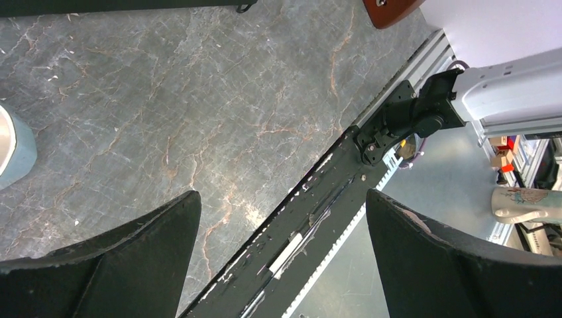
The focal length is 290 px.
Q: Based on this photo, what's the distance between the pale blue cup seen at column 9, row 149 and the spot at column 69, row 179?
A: That's roughly 11.6 centimeters.
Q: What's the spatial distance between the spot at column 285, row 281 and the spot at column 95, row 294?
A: Roughly 38.4 centimeters.
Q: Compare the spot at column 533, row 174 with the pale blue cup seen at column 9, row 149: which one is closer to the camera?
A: Pretty sure it's the pale blue cup seen at column 9, row 149.
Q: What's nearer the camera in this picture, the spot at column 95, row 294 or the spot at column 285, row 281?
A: Should be the spot at column 95, row 294.
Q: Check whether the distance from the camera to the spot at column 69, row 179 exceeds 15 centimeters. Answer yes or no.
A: Yes.
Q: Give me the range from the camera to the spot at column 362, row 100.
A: Close to 52.2 centimeters.
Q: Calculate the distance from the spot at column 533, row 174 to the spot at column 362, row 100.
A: Somewhere around 77.0 centimeters.
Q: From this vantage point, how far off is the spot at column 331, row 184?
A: Somewhere near 47.4 centimeters.
